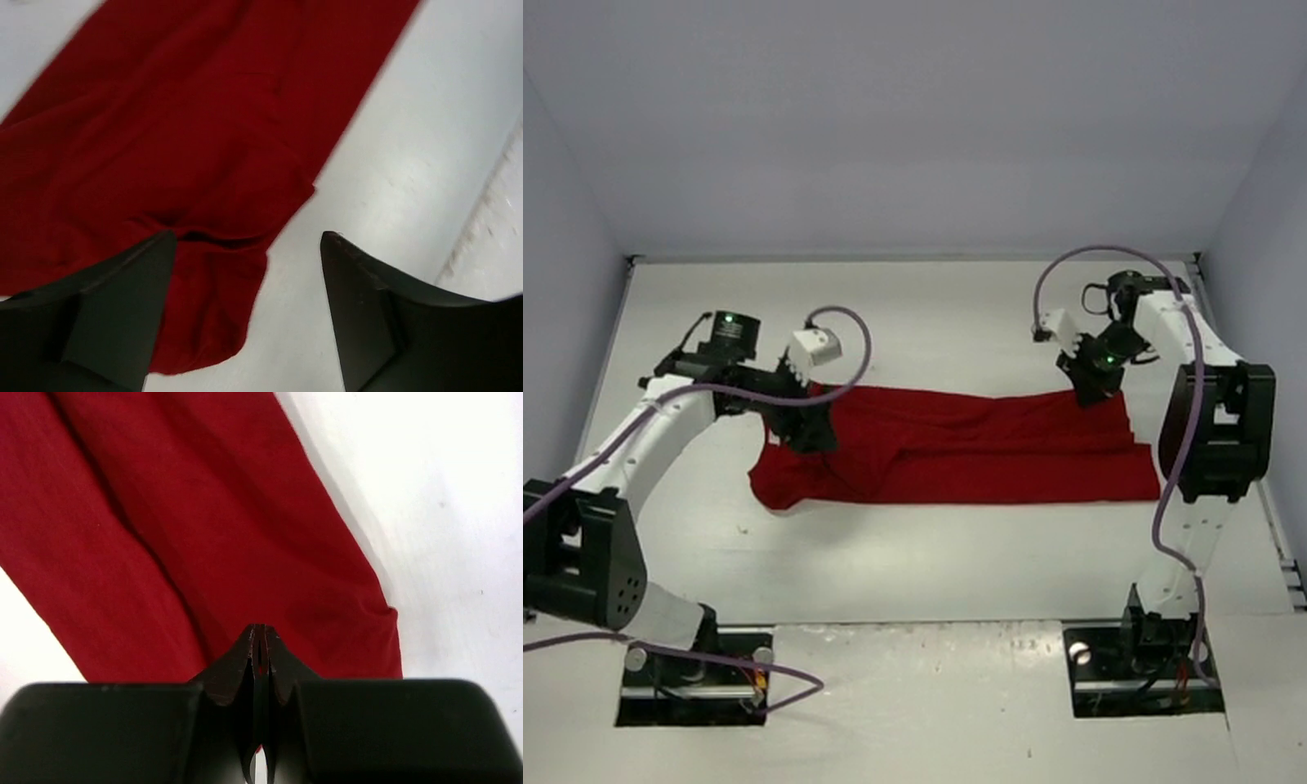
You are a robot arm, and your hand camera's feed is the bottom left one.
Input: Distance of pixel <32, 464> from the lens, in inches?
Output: 6.8 in
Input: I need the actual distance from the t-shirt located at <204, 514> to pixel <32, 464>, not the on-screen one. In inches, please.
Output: 3.9 in
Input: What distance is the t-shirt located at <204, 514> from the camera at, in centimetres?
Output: 17.2 cm
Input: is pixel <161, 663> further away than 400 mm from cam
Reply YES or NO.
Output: NO
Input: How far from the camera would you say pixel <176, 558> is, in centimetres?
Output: 18.6 cm
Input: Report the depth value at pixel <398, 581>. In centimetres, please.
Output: 17.9 cm
